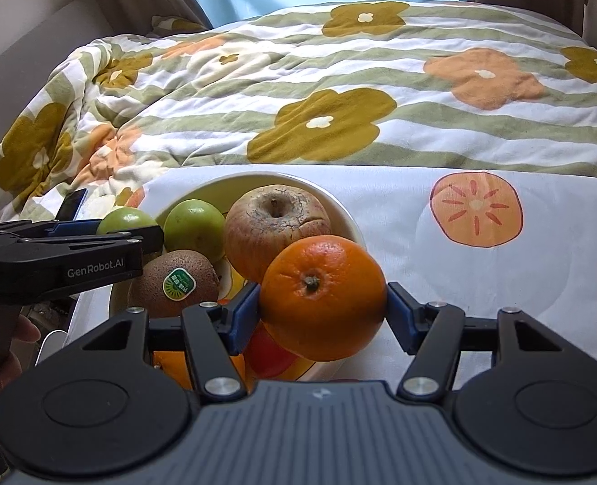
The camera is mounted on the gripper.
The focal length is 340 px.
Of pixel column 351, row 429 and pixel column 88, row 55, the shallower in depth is pixel column 351, row 429.
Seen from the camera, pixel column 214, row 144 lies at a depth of 0.684 m.
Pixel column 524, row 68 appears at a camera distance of 0.603 m.
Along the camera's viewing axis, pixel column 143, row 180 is 0.668 m out.
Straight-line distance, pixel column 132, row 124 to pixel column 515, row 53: 1.078 m.
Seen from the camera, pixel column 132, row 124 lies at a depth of 0.844 m.
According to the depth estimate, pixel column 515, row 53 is 0.637 m from the camera.
